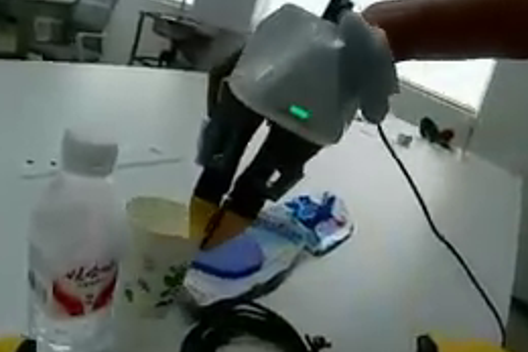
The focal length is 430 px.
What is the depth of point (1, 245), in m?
0.38
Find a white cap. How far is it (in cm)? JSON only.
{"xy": [86, 153], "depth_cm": 22.4}
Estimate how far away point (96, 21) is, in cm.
310.3
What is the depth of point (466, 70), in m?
2.24
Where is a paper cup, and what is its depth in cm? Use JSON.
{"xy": [159, 255], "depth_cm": 30.0}
